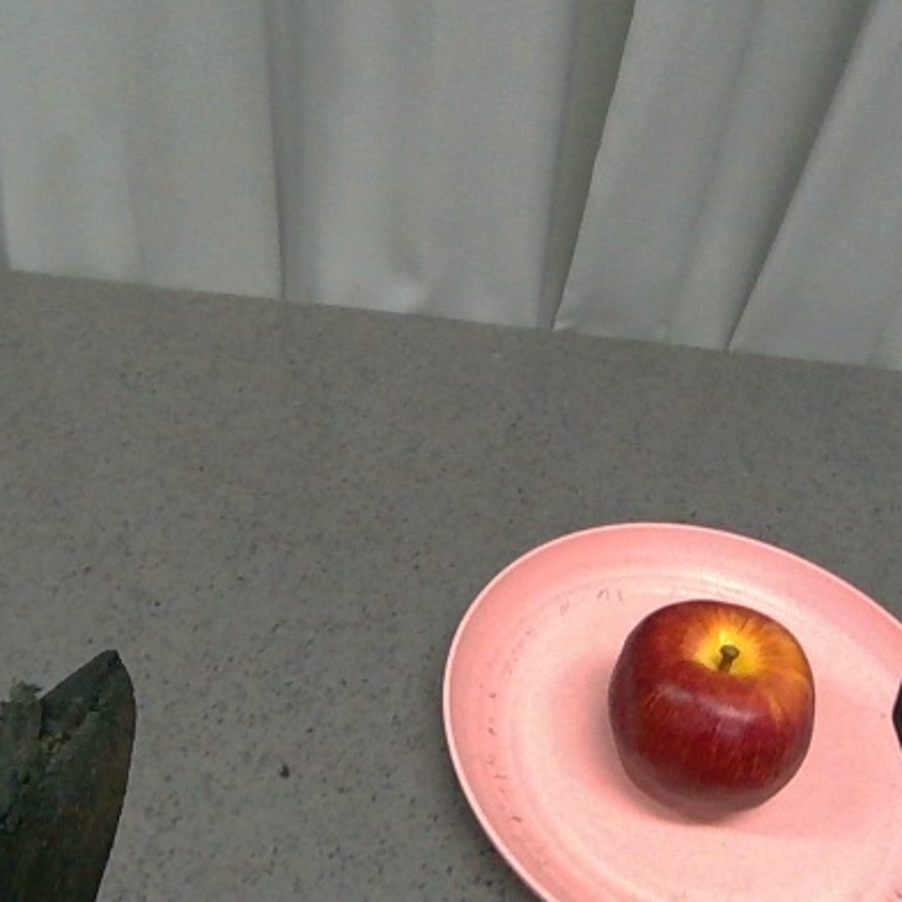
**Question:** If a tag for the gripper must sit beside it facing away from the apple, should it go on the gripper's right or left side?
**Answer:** left

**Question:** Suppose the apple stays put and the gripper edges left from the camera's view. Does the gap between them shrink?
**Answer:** no

